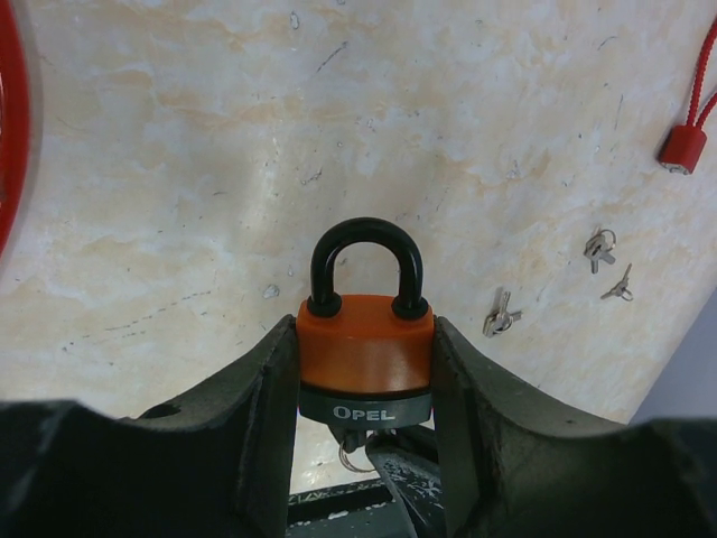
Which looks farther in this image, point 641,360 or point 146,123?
point 641,360

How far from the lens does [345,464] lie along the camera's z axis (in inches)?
12.83

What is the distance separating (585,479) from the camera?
0.155 ft

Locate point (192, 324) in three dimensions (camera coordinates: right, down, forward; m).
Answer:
(-0.087, 0.028, 0.222)

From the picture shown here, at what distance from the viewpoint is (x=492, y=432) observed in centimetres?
7.0

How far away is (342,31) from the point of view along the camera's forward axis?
194mm

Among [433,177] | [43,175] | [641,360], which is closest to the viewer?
[43,175]

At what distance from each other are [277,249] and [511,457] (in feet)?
0.596

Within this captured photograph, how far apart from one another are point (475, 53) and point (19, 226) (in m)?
0.226

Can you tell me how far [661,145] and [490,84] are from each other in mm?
204

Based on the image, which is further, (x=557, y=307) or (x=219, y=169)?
(x=557, y=307)

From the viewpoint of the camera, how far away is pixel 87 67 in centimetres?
15.6

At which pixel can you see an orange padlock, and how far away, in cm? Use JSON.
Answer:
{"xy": [364, 351], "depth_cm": 12.9}

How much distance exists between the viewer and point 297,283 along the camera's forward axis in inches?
9.53

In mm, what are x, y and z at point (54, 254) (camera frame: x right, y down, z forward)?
(-127, -6, 178)

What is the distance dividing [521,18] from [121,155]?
0.701 feet

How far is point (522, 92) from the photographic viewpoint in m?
0.260

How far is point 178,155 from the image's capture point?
18.4 centimetres
